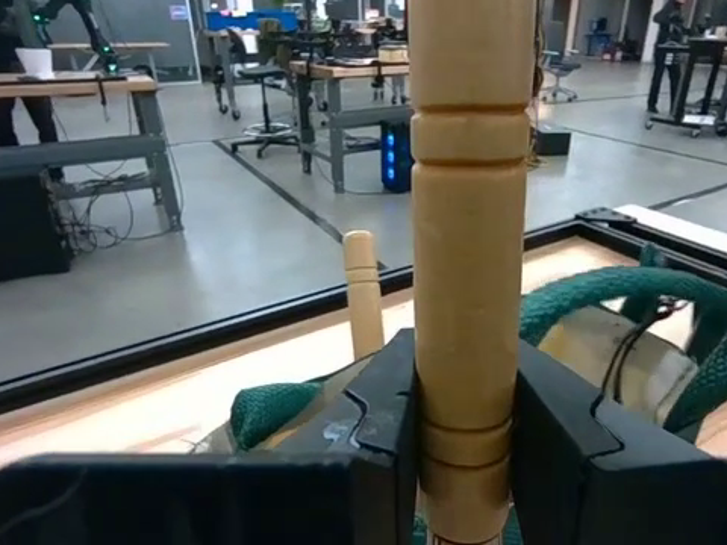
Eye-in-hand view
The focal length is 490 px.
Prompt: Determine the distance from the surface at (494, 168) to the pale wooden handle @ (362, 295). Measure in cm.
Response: 19.0 centimetres

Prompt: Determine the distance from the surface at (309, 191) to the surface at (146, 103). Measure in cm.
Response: 121.0 centimetres

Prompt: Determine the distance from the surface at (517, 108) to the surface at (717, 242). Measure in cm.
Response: 73.0 centimetres

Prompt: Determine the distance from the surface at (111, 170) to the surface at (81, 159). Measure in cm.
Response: 47.4 centimetres

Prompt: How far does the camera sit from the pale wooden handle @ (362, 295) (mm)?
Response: 257 millimetres

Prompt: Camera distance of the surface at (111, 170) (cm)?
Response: 304.1 centimetres

